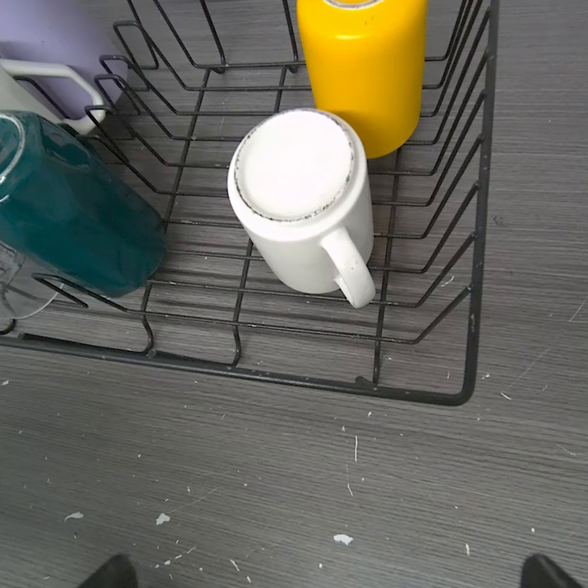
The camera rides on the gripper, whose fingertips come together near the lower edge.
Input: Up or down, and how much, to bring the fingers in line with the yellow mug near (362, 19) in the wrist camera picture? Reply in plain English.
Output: Shift 139 millimeters up to line up.
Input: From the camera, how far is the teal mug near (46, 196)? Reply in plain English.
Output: Roughly 229 millimeters.
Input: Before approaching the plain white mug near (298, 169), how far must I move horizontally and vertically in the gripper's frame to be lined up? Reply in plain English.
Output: The gripper should go 23 millimeters left and 69 millimeters up.
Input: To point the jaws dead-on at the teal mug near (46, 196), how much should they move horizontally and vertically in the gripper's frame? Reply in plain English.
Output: The sideways and vertical offset from the gripper's axis to the teal mug near (46, 196) is 166 millimeters left and 55 millimeters up.
